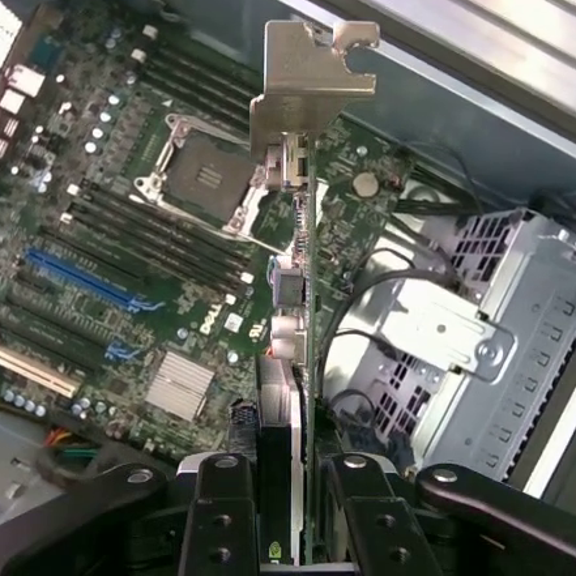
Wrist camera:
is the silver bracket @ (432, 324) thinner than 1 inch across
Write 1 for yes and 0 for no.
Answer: 0
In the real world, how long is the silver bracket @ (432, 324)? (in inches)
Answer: 3.3 inches
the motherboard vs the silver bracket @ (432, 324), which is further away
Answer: The motherboard
